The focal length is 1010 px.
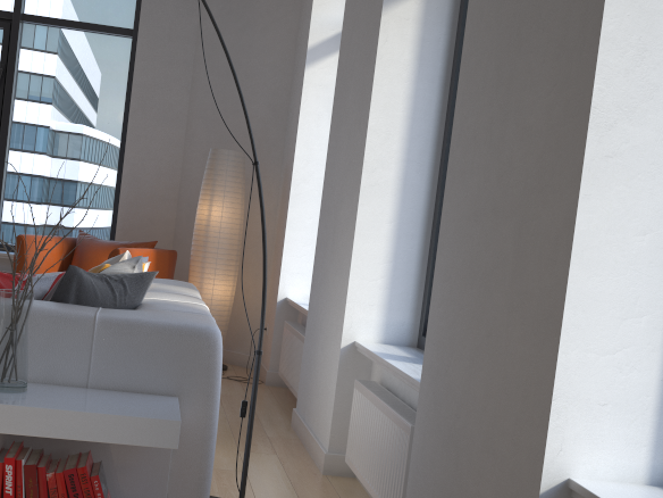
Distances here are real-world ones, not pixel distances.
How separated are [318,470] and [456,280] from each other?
1874 millimetres

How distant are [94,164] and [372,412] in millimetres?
5003

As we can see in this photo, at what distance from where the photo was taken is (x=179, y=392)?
309 cm

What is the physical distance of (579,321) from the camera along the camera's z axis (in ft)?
7.06

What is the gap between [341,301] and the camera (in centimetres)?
453

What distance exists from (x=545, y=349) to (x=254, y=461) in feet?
8.30

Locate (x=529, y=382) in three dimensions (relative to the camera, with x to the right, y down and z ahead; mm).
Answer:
(444, 300, 2280)

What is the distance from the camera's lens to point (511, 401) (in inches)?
93.4

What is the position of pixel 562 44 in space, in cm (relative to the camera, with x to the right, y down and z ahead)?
(52, -46, 234)

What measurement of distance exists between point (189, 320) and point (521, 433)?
128 centimetres

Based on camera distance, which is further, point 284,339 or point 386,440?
point 284,339

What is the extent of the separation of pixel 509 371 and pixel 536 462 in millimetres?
281

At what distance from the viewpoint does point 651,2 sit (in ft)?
7.06

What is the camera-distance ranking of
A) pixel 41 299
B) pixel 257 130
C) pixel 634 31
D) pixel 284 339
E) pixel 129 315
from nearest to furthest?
1. pixel 634 31
2. pixel 129 315
3. pixel 41 299
4. pixel 284 339
5. pixel 257 130

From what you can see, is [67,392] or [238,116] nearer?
[67,392]

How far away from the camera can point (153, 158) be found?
783cm

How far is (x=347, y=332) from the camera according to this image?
14.5ft

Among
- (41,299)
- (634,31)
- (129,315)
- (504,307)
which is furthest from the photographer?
(41,299)

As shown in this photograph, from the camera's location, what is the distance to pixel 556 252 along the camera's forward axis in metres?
2.22

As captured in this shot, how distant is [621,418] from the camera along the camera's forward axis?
218cm

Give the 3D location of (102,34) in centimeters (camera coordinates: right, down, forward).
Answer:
(-187, -175, 818)

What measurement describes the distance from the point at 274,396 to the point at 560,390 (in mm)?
4273

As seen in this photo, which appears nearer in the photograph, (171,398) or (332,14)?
(171,398)
